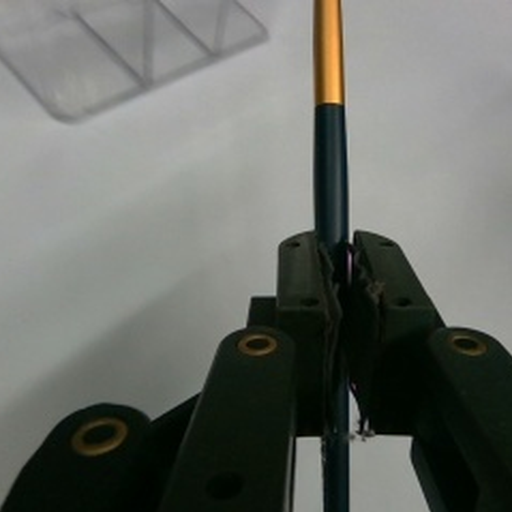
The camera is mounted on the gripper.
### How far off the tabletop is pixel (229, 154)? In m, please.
0.000 m

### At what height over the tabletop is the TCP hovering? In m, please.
0.069 m

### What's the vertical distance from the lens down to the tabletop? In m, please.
0.167 m

